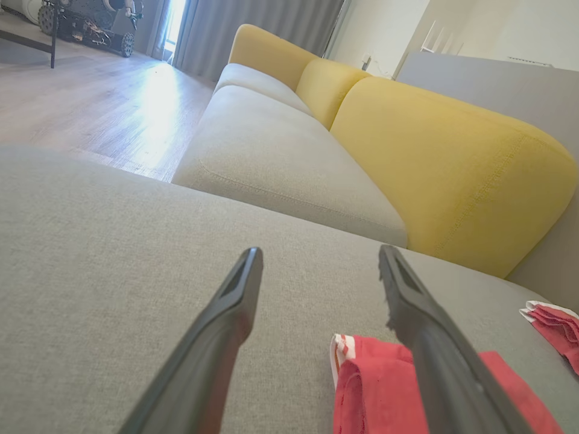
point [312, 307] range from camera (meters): 0.280
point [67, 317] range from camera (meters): 0.200
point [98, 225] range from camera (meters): 0.286
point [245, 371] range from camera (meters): 0.205
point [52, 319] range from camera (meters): 0.195
